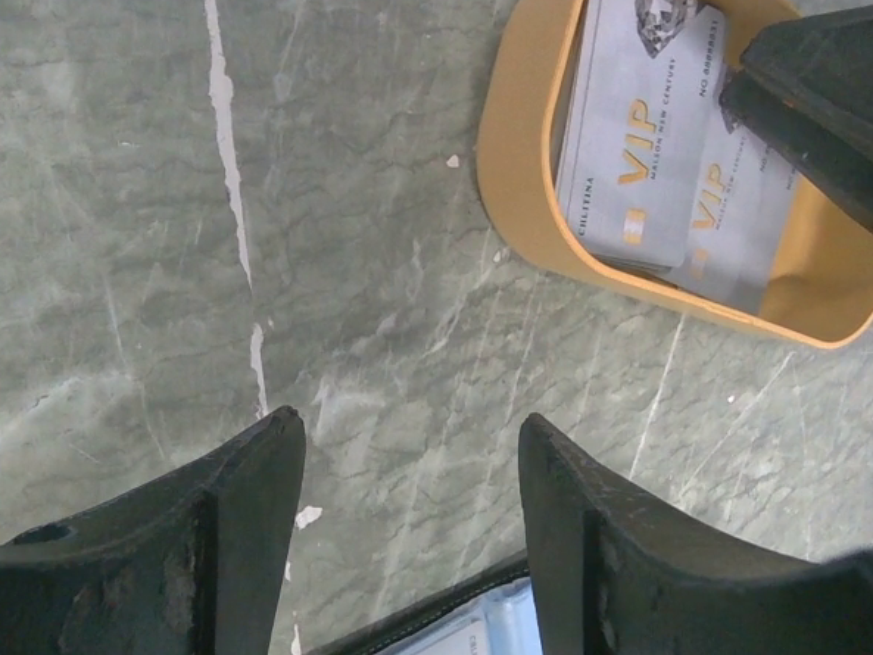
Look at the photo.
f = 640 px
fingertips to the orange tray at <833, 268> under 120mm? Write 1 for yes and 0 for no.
0
